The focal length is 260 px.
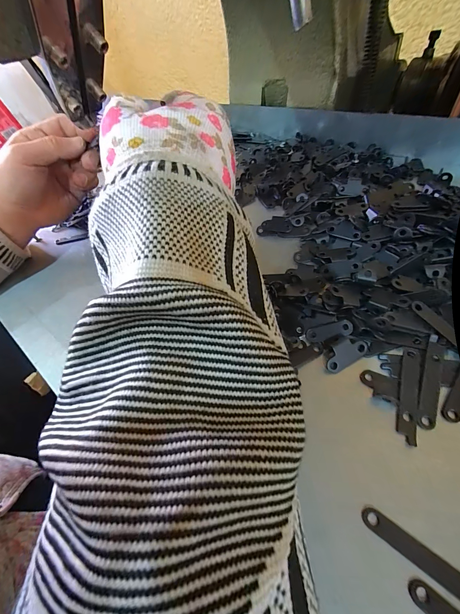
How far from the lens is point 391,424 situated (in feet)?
0.47

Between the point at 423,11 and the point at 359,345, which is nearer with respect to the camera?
the point at 359,345

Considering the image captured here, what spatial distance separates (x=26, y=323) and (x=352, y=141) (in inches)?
15.77

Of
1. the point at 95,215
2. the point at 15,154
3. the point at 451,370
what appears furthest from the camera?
the point at 15,154

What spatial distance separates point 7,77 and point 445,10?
102.8 centimetres

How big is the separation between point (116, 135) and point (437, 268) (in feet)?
0.70

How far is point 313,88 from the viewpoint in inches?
12.29

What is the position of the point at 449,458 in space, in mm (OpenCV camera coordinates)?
(107, 74, 129)

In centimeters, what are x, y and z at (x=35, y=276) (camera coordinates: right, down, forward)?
(-20.8, -3.2, 28.3)

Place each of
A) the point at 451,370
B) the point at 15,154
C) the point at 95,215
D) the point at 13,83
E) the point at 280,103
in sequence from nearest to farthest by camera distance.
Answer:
the point at 95,215 → the point at 451,370 → the point at 15,154 → the point at 280,103 → the point at 13,83

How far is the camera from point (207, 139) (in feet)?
0.45

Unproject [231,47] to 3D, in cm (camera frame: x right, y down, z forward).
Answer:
(0.2, -33.3, 33.9)

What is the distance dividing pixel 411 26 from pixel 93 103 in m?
1.03

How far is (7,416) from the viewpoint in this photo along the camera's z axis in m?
0.39

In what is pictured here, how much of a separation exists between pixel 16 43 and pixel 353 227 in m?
0.24

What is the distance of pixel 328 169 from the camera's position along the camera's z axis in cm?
28.8

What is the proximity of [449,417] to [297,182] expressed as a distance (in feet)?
0.80

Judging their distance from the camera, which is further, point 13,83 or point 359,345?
point 13,83

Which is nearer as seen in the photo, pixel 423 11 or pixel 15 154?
pixel 15 154

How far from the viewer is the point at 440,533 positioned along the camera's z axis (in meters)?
0.11

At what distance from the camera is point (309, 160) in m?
0.30

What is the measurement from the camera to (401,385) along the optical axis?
151 mm

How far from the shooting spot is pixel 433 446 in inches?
5.25
